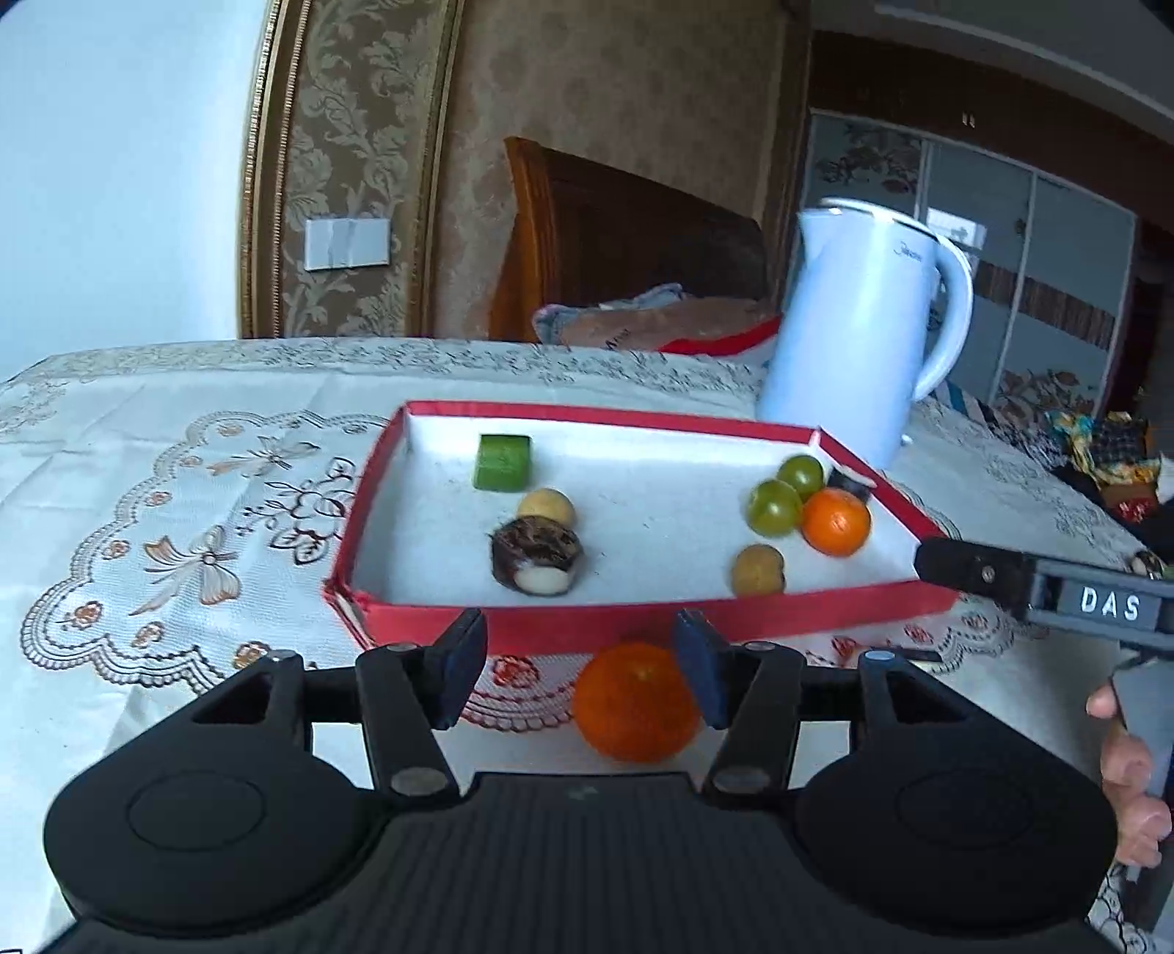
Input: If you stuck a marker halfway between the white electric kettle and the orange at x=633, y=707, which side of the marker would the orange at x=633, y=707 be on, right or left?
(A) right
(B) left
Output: B
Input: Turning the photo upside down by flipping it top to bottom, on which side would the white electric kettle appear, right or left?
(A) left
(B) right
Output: B
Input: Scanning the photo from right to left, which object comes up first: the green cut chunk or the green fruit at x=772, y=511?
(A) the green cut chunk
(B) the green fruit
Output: B
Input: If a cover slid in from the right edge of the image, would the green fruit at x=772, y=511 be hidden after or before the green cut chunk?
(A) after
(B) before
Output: B
